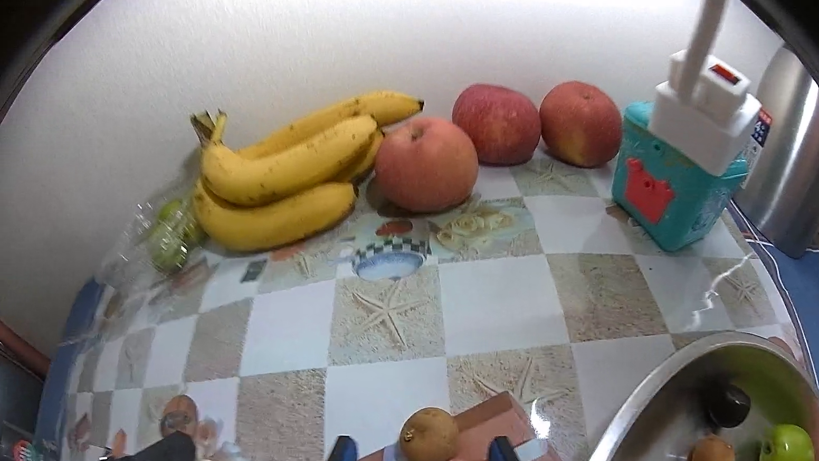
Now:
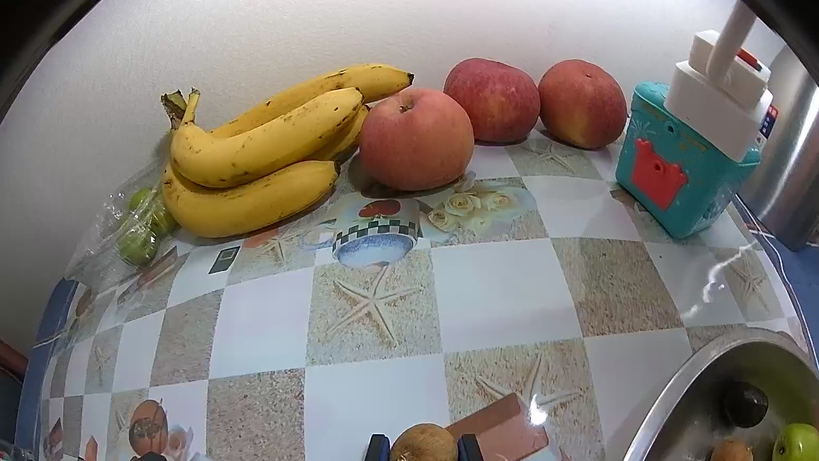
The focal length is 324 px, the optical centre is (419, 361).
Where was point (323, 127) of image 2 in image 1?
[342, 153]
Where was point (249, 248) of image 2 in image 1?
[277, 261]
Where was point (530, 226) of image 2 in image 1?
[527, 243]
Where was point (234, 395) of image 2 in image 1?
[262, 390]
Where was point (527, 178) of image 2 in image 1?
[528, 198]
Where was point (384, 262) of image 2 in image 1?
[397, 277]
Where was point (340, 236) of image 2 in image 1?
[358, 252]
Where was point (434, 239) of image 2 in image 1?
[441, 256]
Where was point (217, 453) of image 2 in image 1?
[245, 441]
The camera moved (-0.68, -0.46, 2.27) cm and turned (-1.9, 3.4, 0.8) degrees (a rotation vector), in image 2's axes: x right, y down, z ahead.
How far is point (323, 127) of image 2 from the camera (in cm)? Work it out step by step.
Match in image 1: (342, 153)
Lens distortion: too large to triangulate
Depth by eye ≈ 15.4 cm
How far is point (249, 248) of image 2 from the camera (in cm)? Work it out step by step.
Match in image 1: (277, 261)
Lens distortion: too large to triangulate
Depth by eye ≈ 19.0 cm
